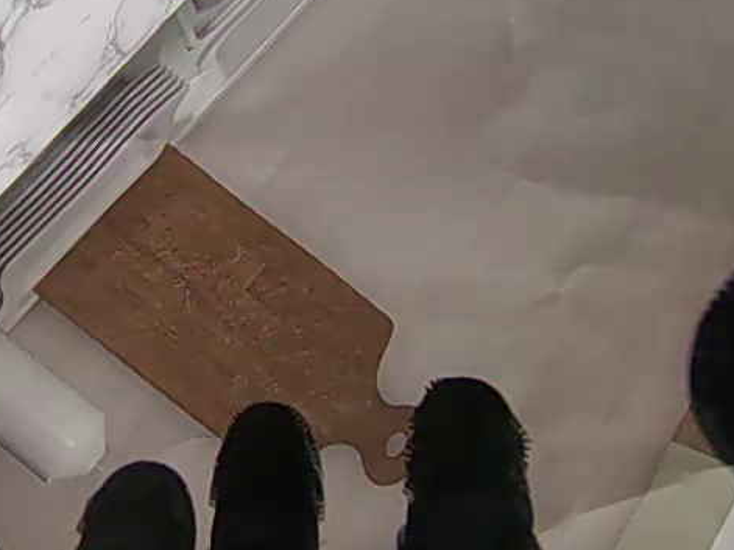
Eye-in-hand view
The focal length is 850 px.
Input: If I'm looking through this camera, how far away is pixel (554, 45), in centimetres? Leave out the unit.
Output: 81.6
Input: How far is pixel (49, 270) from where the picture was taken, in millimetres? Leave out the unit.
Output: 630
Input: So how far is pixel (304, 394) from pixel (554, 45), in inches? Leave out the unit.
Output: 16.0
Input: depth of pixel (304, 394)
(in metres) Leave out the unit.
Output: 0.668
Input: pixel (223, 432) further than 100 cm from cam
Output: No.
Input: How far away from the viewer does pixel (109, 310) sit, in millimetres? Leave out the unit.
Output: 639
